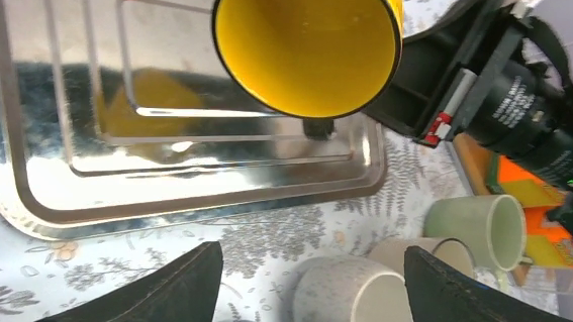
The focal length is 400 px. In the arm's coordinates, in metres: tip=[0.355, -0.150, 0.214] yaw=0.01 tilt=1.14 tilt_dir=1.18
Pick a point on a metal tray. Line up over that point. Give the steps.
Metal tray: at (131, 132)
Where the gripper would land: (150, 250)
Offset right in the image ≈ -0.019 m
Offset up in the image ≈ 0.085 m
Image right, in the arm's axes = (cos(yaw), sin(yaw)) = (cos(0.01), sin(0.01)) = (1.000, 0.010)
Image up, in the arm's axes = (-sin(yaw), cos(yaw)) = (-0.010, 1.000)
Move = offset right × image right + offset up × image up = -0.019 × (1.000, 0.010) + 0.085 × (-0.010, 1.000) = (-0.020, 0.085) m
Goal = tip + move = (0.355, -0.150) + (-0.020, 0.085) = (0.335, -0.065) m
Length of the move = √((-0.020)² + 0.085²) = 0.087 m
Already lined up (within 0.02 m)? 0.087 ≥ 0.02, so no
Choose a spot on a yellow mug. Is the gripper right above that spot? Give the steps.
Yellow mug: at (306, 28)
Where the gripper would land: (150, 250)
Offset right in the image ≈ 0.030 m
Offset up in the image ≈ 0.119 m
Image right, in the arm's axes = (cos(yaw), sin(yaw)) = (cos(0.01), sin(0.01)) = (1.000, 0.010)
Image up, in the arm's axes = (-sin(yaw), cos(yaw)) = (-0.010, 1.000)
Move = offset right × image right + offset up × image up = 0.030 × (1.000, 0.010) + 0.119 × (-0.010, 1.000) = (0.029, 0.119) m
Goal = tip + move = (0.355, -0.150) + (0.029, 0.119) = (0.384, -0.031) m
Length of the move = √(0.029² + 0.119²) = 0.122 m
Lined up (within 0.02 m)? 0.122 ≥ 0.02, so no
